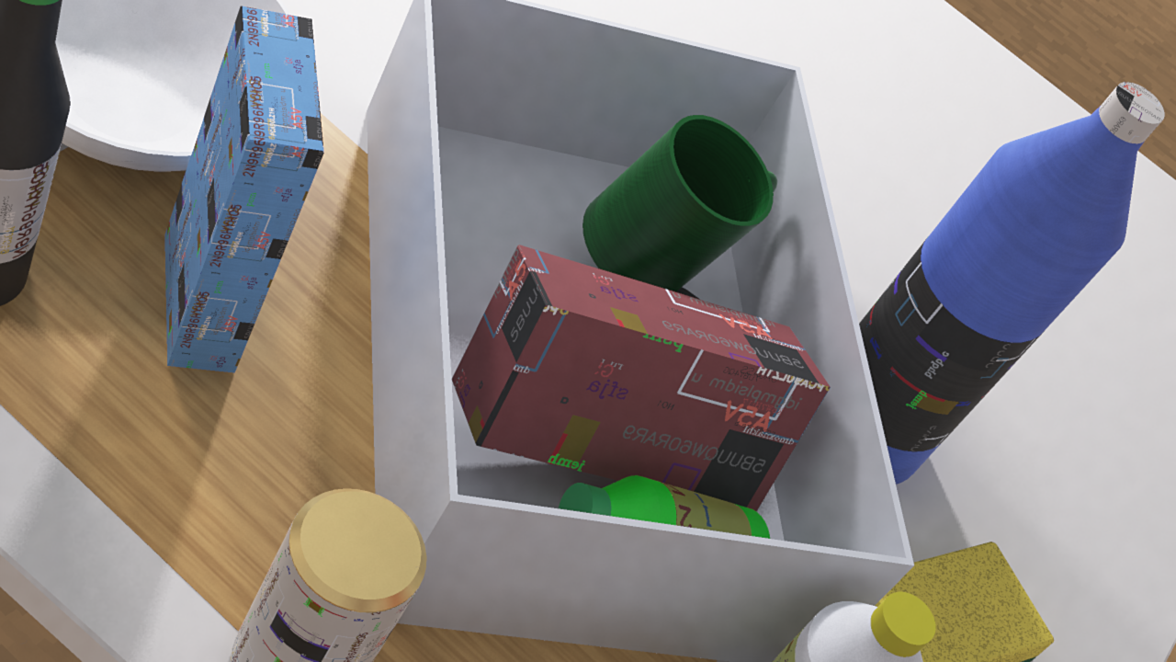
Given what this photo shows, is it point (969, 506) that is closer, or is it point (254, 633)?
point (254, 633)

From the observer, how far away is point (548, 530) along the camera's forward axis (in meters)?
0.921

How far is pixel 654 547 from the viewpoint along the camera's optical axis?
0.942m

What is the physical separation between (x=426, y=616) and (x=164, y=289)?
0.815ft

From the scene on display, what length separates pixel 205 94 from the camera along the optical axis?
1.155m

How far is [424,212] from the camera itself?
1.026 m

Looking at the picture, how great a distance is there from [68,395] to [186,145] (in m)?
0.202

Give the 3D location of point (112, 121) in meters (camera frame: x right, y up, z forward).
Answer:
(-0.287, 0.126, 1.113)

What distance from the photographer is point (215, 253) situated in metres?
0.954

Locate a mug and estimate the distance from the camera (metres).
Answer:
[666,213], 1.097 metres

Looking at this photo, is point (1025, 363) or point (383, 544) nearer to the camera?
point (383, 544)

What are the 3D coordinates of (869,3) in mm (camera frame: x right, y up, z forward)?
(231, 269, 1511)

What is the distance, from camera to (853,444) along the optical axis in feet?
3.460

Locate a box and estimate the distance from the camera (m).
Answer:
[635, 381], 1.010 m

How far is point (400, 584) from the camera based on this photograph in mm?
848

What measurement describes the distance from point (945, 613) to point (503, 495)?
275mm

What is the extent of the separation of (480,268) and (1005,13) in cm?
233.0

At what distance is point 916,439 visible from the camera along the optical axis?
3.737 feet

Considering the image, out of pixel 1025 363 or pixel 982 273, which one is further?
pixel 1025 363
